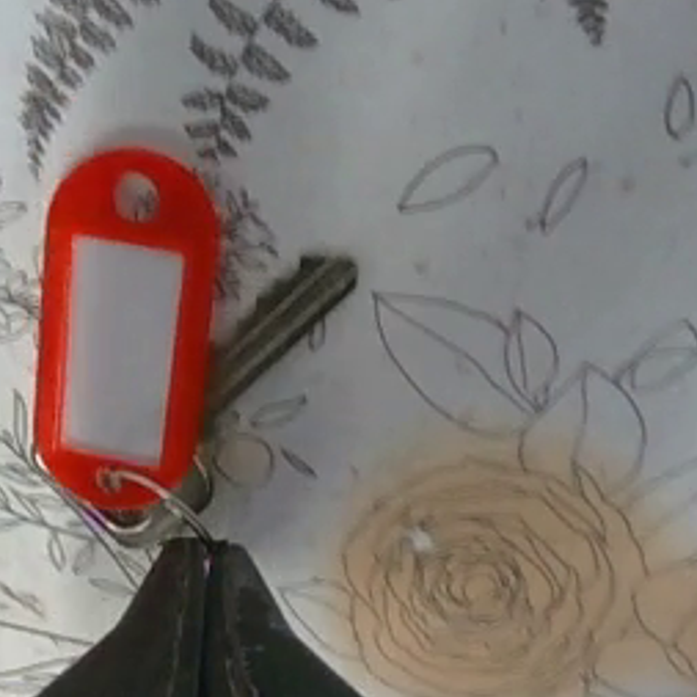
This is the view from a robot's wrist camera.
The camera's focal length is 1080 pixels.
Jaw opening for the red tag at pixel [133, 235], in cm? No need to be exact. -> 2 cm
